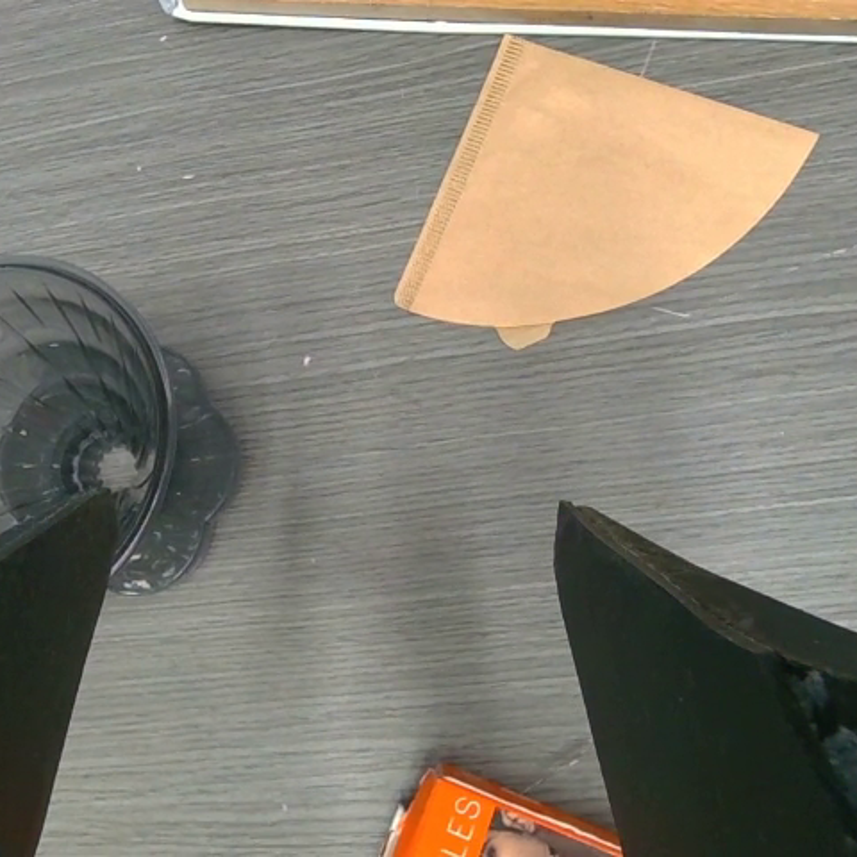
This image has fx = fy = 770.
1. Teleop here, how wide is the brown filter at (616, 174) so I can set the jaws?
about 100mm
